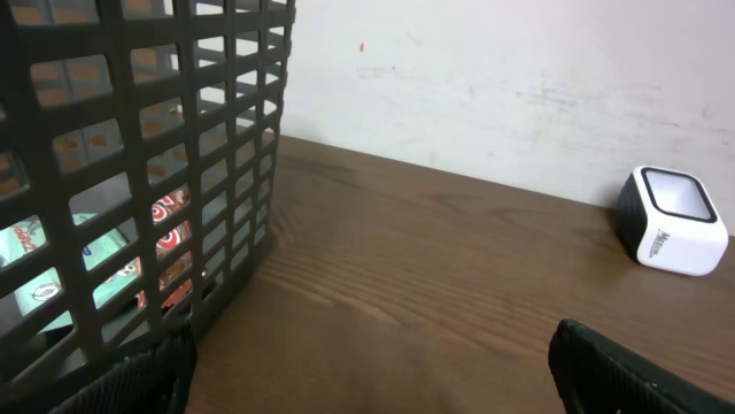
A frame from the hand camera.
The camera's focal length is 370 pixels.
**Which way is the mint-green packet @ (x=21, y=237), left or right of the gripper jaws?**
Left, no doubt.

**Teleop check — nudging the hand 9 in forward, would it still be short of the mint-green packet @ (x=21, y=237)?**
No

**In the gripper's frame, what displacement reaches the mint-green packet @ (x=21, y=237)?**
Move the gripper 10.3 in to the left, 2.7 in down and 6.5 in forward.

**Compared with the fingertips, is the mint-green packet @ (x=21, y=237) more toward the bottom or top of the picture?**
The mint-green packet @ (x=21, y=237) is nearer the top of the picture than the fingertips.

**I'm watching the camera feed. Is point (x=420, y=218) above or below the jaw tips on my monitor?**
In the picture, point (x=420, y=218) is above the jaw tips.

